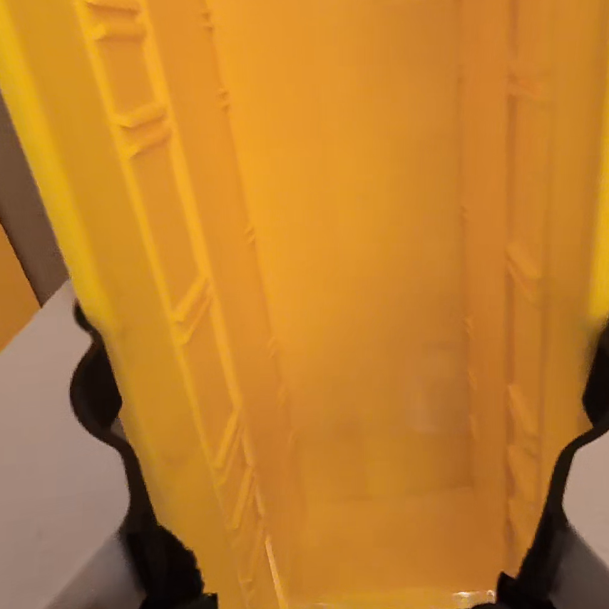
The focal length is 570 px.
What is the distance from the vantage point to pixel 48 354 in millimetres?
103

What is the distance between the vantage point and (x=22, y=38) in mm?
100

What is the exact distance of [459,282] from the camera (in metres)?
0.213

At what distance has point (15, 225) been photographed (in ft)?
0.818

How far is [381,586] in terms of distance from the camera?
0.221m

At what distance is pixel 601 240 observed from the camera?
0.103 meters

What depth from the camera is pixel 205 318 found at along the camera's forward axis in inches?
6.31

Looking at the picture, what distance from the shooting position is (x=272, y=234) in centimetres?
21.2
